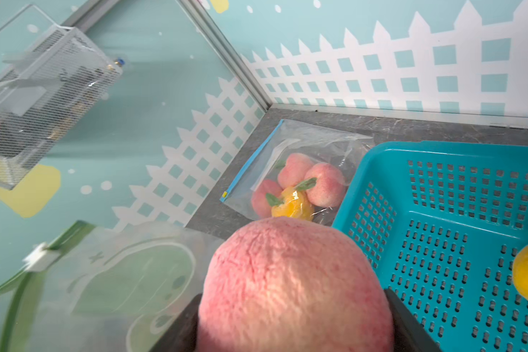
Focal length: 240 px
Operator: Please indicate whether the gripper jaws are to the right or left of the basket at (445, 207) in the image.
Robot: left
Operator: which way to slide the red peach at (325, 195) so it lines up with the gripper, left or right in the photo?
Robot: left
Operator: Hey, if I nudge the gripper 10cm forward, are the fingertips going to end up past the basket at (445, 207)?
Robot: no
